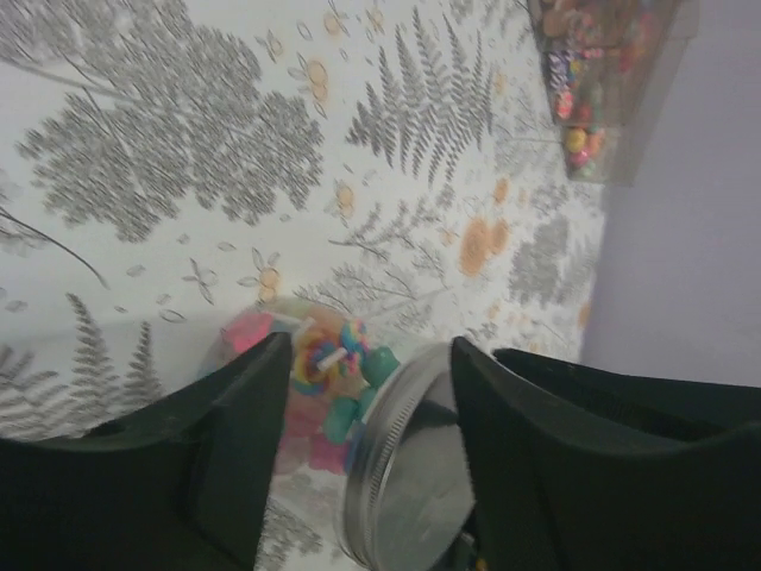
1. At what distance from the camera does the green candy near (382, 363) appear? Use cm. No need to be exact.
16
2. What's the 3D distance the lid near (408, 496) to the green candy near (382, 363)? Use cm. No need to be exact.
4
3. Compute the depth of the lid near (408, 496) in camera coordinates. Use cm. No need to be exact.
15
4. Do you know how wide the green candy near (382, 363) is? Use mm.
13
